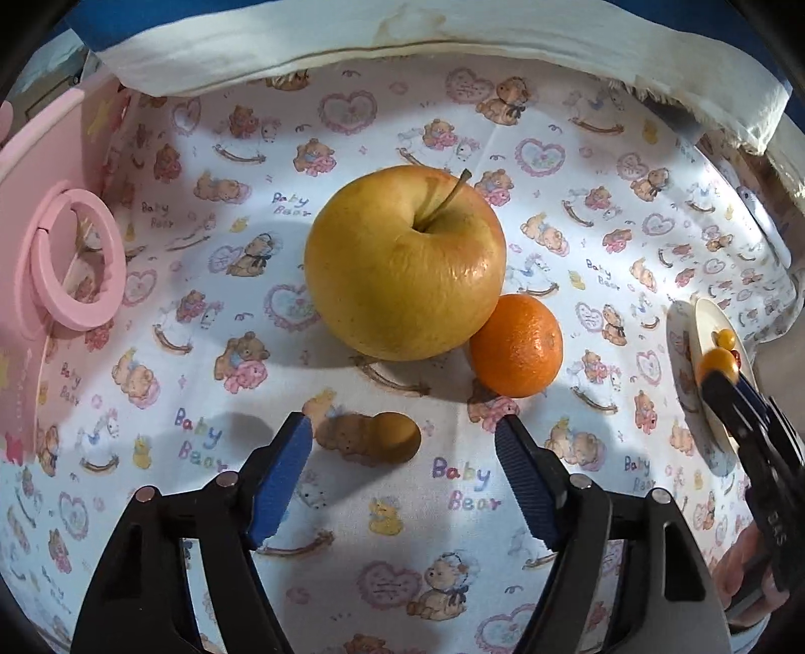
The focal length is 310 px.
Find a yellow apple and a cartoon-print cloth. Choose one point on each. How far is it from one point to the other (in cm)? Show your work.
Yellow apple: at (403, 277), depth ~ 10.1 cm
Cartoon-print cloth: at (622, 226), depth ~ 20.6 cm
Offset in the image plane ~ 20.5 cm
Depth offset = 20.6 - 10.1 = 10.5 cm
Straight-line distance = sqrt(offset in the image plane**2 + depth offset**2) = sqrt(20.5**2 + 10.5**2) = 23.0 cm
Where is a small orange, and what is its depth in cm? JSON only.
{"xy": [515, 352], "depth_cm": 12.8}
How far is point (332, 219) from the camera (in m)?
0.109
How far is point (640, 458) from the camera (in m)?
0.151
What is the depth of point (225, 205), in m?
0.198
